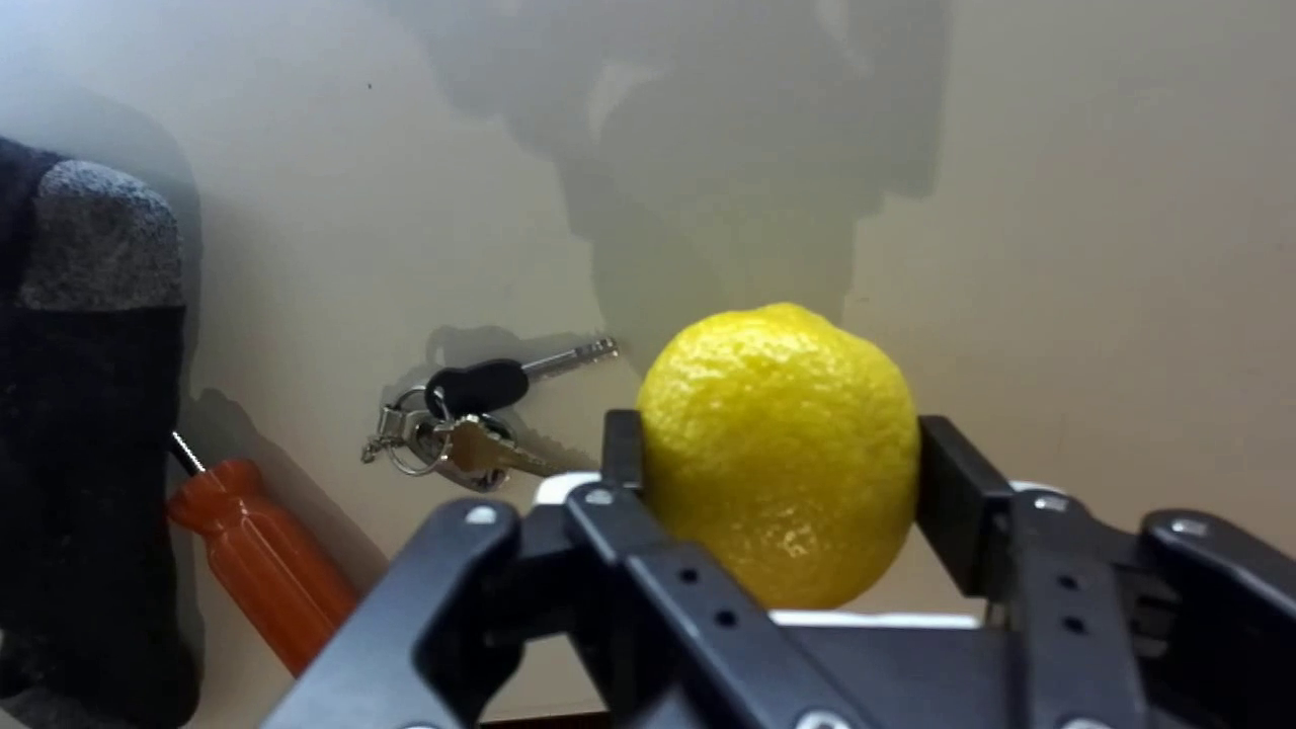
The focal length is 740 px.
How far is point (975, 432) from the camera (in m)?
0.21
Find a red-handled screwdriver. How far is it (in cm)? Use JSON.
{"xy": [268, 561], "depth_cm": 23.7}
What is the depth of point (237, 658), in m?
0.28
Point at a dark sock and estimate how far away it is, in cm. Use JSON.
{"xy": [92, 457], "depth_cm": 23.1}
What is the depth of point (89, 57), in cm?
24.4
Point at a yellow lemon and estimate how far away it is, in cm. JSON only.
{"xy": [780, 506], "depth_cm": 14.6}
